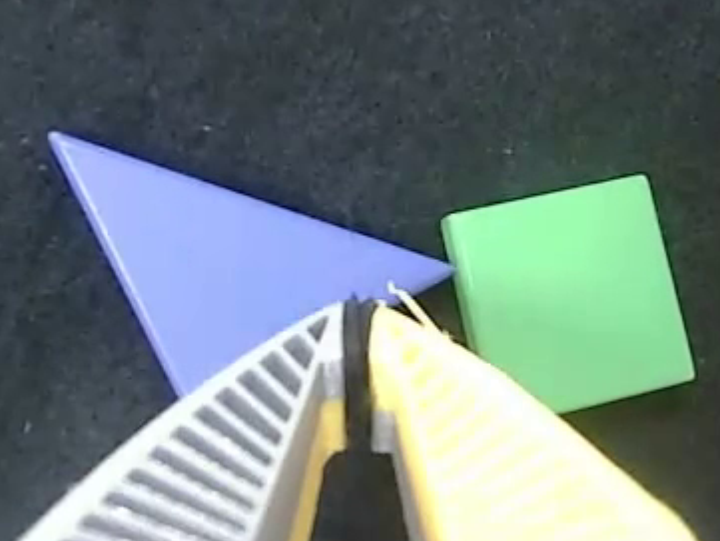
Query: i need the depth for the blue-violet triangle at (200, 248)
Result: 14.1 centimeters
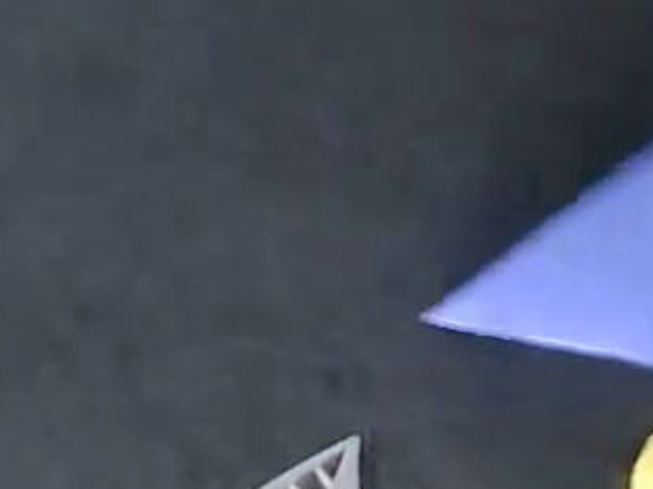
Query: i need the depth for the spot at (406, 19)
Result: 15.8 centimeters
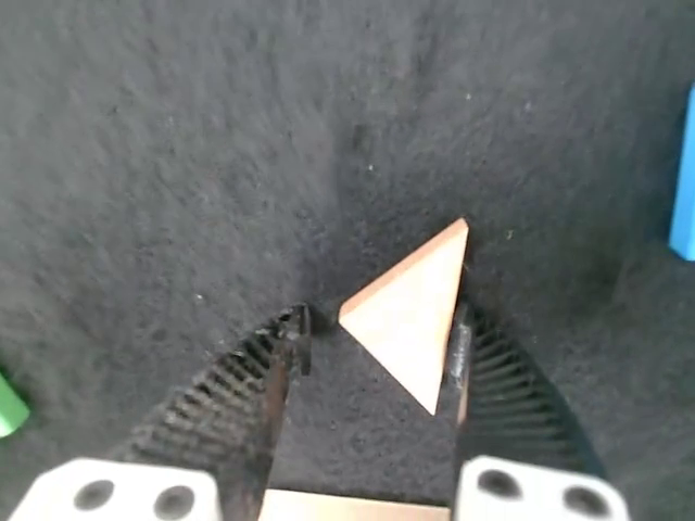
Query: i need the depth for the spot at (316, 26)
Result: 9.7 centimeters
